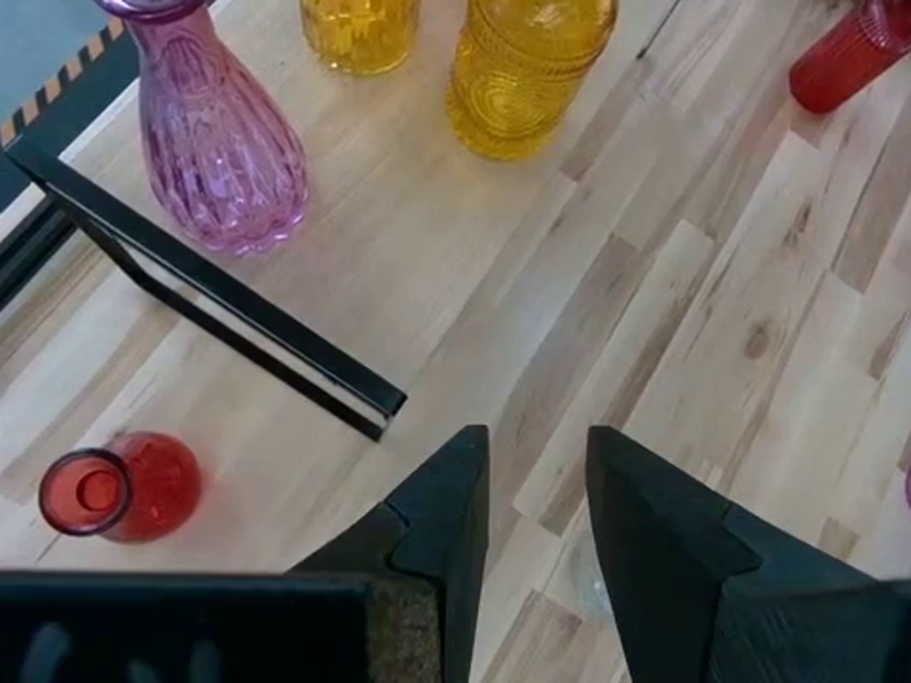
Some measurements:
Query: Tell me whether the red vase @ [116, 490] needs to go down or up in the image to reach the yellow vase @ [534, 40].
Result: up
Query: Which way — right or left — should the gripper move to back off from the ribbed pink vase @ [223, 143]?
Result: right
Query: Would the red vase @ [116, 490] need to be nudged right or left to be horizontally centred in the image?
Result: right
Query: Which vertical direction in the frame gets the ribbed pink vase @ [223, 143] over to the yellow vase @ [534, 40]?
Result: up
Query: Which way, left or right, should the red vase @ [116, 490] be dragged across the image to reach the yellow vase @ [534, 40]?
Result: right
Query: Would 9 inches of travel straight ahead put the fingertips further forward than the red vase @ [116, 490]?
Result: yes
